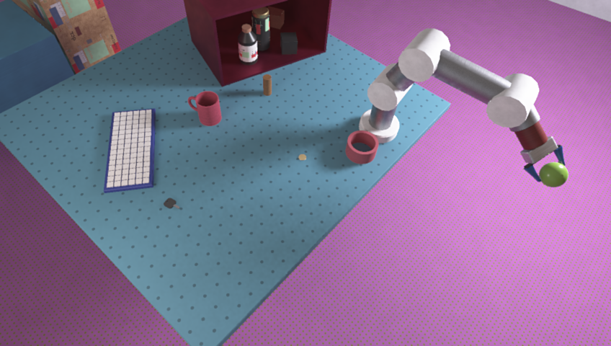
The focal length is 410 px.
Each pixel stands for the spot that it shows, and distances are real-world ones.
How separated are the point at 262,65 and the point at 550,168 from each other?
0.959 metres

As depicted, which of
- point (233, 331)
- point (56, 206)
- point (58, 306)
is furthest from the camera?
point (56, 206)

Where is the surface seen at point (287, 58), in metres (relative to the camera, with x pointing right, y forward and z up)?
(-0.067, 1.503, 0.417)

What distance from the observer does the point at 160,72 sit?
4.711 ft

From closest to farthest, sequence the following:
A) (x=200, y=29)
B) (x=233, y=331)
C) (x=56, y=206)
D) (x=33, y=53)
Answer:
(x=233, y=331) → (x=200, y=29) → (x=33, y=53) → (x=56, y=206)

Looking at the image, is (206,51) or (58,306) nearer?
(206,51)

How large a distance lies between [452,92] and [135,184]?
2.004 m

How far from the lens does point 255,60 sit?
4.818ft

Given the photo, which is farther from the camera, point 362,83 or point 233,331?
point 362,83

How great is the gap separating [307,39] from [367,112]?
44.2 cm

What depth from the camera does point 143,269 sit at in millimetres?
1020

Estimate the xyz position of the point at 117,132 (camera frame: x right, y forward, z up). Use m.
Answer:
(-0.570, 1.247, 0.123)

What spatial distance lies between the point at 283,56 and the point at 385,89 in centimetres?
51.5

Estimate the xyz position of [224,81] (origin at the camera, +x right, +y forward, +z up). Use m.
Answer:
(-0.278, 1.414, 0.313)

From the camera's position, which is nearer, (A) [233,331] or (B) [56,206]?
(A) [233,331]

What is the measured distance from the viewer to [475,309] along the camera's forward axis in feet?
5.697

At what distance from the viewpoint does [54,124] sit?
127.3cm

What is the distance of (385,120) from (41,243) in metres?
1.571

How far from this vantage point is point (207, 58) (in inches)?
56.63

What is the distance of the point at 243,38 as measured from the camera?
4.562 feet

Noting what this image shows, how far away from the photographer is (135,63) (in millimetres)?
1456

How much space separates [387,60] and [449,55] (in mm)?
1705

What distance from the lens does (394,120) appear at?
51.91 inches
